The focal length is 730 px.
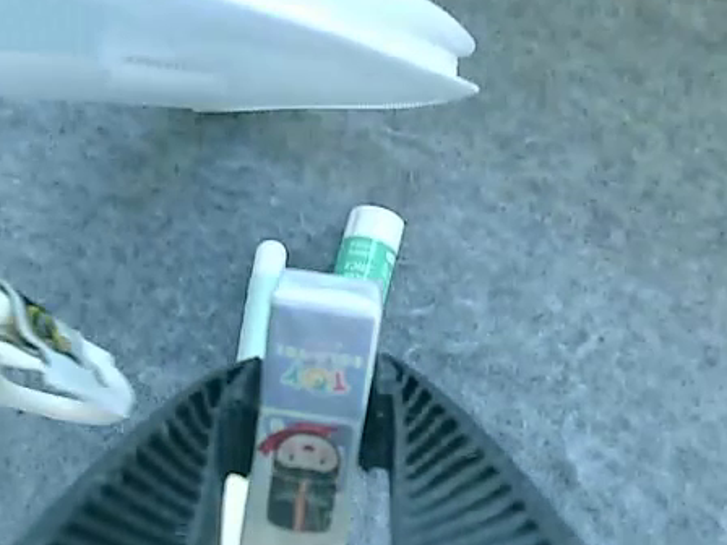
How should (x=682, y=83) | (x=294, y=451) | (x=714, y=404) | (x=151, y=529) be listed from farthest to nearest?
(x=682, y=83)
(x=714, y=404)
(x=294, y=451)
(x=151, y=529)

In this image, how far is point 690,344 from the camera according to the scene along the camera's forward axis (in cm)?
24.5

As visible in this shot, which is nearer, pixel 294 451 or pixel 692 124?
pixel 294 451

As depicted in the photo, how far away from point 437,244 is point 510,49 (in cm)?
9.6

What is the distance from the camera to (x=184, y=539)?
0.289 feet

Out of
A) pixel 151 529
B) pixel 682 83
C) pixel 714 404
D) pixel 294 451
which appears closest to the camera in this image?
pixel 151 529

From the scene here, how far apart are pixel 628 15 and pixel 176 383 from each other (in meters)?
0.233

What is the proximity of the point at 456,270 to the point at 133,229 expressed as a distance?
0.121 metres

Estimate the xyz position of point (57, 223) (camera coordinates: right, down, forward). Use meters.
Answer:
(-0.116, -0.019, 0.275)

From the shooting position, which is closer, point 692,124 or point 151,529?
point 151,529

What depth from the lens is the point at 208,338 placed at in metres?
0.253

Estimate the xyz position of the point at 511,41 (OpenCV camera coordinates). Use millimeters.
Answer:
(62, -96, 302)

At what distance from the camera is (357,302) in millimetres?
106

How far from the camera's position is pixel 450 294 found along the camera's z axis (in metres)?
0.255

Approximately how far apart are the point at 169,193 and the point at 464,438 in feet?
0.661

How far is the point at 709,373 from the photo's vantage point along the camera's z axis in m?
0.240

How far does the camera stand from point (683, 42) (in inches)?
11.68

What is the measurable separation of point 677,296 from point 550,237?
0.046 m

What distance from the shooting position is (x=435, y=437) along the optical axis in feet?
0.346

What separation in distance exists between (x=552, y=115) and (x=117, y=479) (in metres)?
0.236

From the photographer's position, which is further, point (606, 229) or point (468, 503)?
point (606, 229)

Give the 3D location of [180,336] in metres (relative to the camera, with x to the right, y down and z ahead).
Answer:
(-0.063, 0.022, 0.254)

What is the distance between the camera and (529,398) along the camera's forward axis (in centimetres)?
23.9
